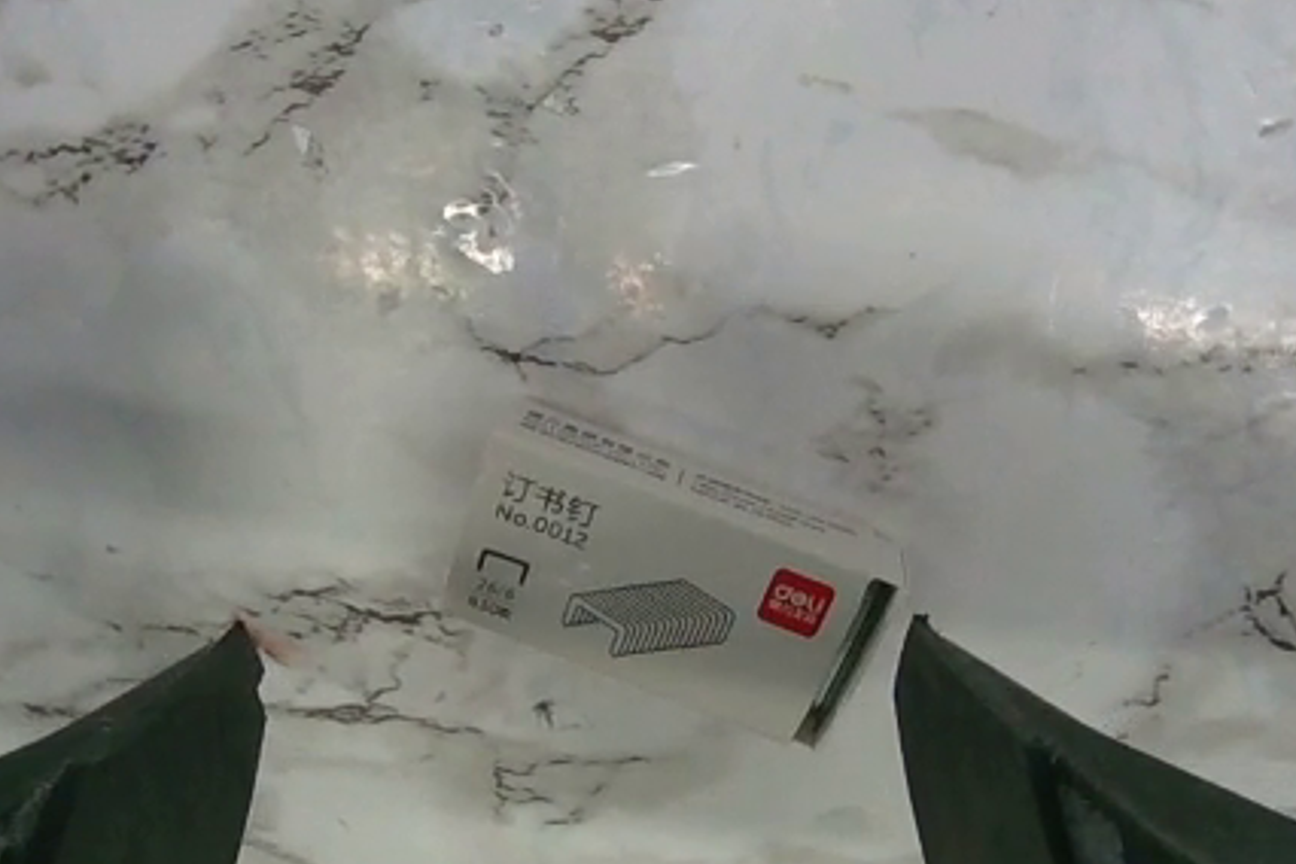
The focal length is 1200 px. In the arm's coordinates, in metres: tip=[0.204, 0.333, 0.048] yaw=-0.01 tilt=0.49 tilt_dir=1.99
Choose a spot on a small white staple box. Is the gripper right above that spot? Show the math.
Small white staple box: at (622, 555)
Spot straight below the gripper: (610, 602)
Error right in the picture: about 0.002 m
Error up in the picture: about 0.007 m
Picture right, in the arm's axes = (cos(yaw), sin(yaw)) = (cos(-0.01), sin(-0.01)) = (1.000, -0.010)
Picture up, in the arm's axes = (-sin(yaw), cos(yaw)) = (0.010, 1.000)
Move = error right * picture right + error up * picture up = 0.002 * (1.000, -0.010) + 0.007 * (0.010, 1.000) = (0.002, 0.007) m
New position = tip + move = (0.204, 0.333) + (0.002, 0.007) = (0.206, 0.340) m
Length of the move = sqrt(0.002^2 + 0.007^2) = 0.007 m
Lined up (within 0.02 m)? 0.007 < 0.02, so yes
